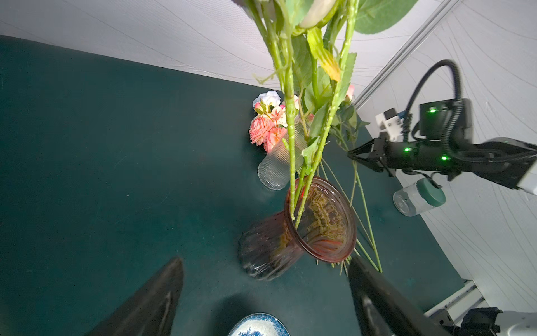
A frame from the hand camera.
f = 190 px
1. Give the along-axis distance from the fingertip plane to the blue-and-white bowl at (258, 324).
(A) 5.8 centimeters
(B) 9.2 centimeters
B
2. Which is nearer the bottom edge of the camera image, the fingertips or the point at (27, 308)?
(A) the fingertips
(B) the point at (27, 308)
B
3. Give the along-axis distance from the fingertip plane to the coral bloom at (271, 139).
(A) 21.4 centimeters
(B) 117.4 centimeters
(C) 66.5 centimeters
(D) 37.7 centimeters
D
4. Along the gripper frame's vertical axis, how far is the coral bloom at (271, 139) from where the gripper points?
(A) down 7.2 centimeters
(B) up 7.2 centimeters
A
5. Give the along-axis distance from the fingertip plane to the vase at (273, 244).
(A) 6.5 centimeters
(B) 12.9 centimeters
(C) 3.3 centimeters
B
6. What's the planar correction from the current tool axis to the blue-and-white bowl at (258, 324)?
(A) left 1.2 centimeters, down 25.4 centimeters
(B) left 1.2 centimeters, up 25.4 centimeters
A
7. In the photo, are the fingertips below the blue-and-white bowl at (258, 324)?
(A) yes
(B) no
B
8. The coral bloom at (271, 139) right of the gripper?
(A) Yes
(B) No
A
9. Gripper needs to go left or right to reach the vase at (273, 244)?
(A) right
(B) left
A
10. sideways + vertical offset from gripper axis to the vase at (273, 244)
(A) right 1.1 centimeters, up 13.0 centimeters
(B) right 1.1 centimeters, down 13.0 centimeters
B
